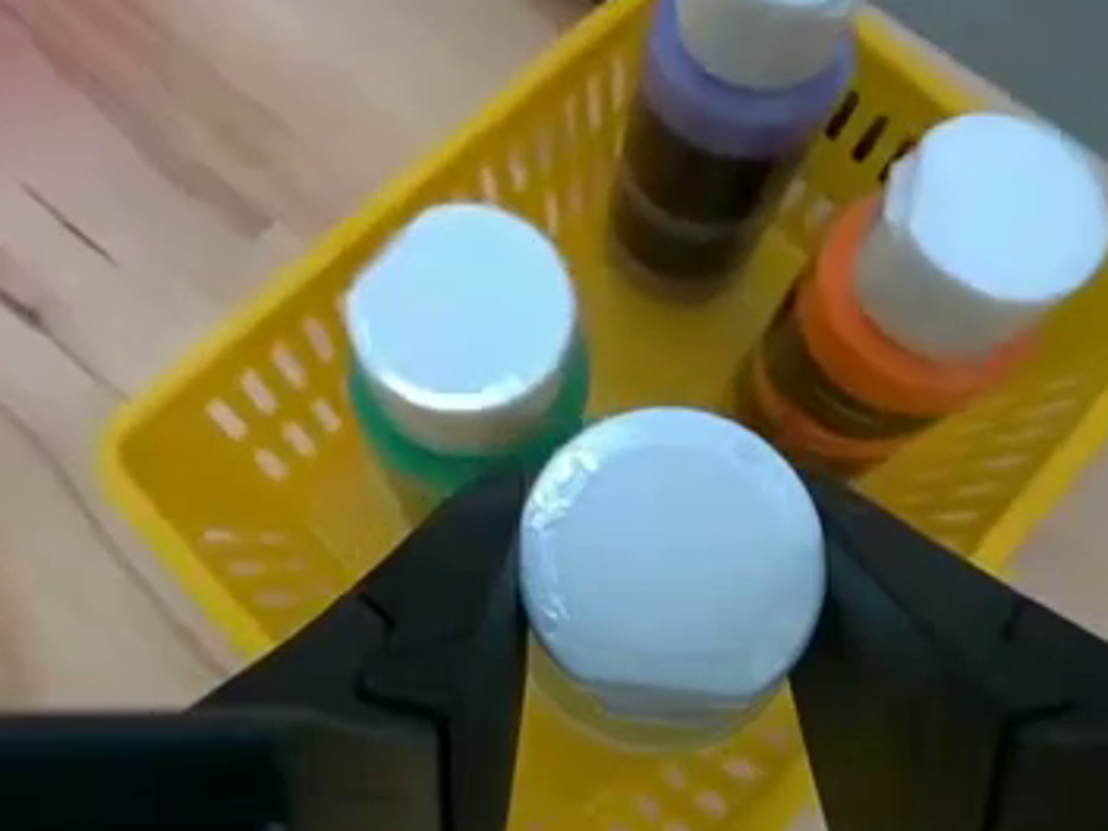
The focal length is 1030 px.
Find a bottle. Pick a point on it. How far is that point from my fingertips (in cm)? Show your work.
Where the fingertips would meet: at (659, 510), depth: about 10.9 cm
Bottle: at (750, 58), depth: about 15.1 cm
Ahead = object depth - fingertip depth = 15.1 - 10.9 = 4.2 cm
Right of the fingertips: about 1.8 cm
Down from the fingertips: about -5.9 cm
Straight-line distance = sqrt(ahead^2 + right^2 + down^2) = sqrt(4.2^2 + 1.8^2 + (-5.9)^2) = 7.5 cm
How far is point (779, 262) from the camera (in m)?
0.233
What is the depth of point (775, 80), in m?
0.154
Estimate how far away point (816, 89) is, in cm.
15.7
